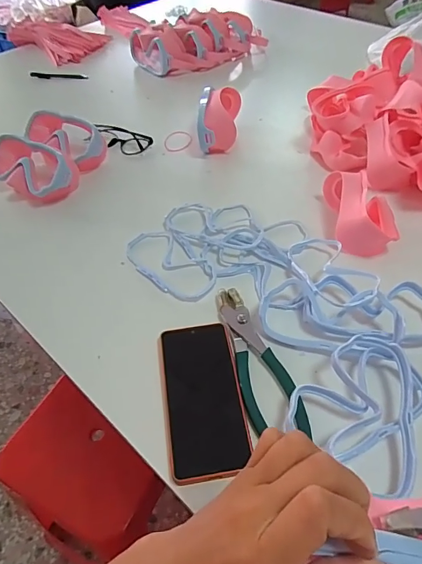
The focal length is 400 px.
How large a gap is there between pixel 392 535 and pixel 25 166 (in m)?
0.65

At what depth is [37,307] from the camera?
1.699 feet

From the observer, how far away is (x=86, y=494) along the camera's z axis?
63.4 cm

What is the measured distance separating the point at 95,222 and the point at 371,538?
0.58m

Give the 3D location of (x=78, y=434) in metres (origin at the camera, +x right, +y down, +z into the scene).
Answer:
(-0.226, 0.261, 0.691)

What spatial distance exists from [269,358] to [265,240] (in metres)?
0.18

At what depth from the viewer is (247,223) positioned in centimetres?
60.3

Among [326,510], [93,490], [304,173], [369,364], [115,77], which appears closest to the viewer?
[326,510]

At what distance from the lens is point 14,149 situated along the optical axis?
0.67 metres

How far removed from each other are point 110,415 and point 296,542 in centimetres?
29.1

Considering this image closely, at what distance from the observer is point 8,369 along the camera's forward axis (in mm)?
1328

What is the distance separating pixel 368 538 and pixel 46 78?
111.9cm

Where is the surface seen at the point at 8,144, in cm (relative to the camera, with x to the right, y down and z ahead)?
(-33.4, -22.7, 66.7)

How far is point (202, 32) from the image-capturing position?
95.4 centimetres

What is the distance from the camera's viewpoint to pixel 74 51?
1.05 meters

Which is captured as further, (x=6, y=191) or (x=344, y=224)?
(x=6, y=191)

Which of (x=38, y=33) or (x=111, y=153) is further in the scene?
(x=38, y=33)

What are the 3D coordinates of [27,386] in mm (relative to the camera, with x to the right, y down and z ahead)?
(-590, 336, 1294)

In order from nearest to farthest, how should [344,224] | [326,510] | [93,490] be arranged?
[326,510] → [344,224] → [93,490]

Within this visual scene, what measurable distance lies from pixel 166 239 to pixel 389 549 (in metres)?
0.45

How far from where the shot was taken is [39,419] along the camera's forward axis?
0.71 metres

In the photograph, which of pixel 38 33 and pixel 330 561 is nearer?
pixel 330 561

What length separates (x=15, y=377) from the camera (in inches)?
51.58
